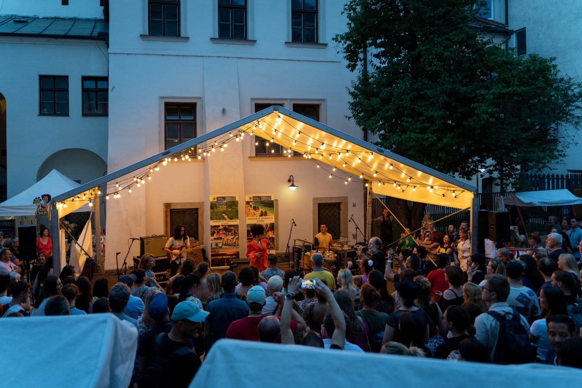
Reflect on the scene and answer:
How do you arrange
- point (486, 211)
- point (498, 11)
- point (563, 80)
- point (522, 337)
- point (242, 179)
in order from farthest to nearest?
1. point (498, 11)
2. point (563, 80)
3. point (242, 179)
4. point (486, 211)
5. point (522, 337)

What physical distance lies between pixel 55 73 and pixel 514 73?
13732 millimetres

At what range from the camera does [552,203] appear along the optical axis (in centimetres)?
1427

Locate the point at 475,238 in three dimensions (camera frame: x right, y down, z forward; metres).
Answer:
(3.22, 0.77, 8.33)

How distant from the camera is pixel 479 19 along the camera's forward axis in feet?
68.7

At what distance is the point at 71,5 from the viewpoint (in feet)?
62.6

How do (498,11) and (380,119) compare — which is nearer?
(380,119)

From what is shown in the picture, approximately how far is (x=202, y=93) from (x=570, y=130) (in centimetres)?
1724

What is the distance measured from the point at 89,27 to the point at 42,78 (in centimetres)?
281

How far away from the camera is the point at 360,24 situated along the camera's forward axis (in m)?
13.0

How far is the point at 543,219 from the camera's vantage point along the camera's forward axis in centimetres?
1897

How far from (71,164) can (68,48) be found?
3801 mm

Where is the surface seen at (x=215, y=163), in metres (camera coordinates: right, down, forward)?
(-2.24, -0.90, 14.26)

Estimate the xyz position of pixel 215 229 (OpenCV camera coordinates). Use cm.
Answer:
(-210, 100, 1330)

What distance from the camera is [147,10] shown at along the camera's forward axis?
47.3 ft

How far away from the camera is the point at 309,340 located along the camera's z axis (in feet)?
10.6

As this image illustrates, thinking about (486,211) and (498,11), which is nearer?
(486,211)

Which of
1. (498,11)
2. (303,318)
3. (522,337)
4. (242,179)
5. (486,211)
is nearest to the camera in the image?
(522,337)

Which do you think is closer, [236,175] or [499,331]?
[499,331]

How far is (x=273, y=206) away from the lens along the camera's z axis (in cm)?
1401

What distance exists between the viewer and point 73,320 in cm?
191

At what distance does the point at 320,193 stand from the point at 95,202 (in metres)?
7.29

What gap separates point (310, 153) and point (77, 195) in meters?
5.62
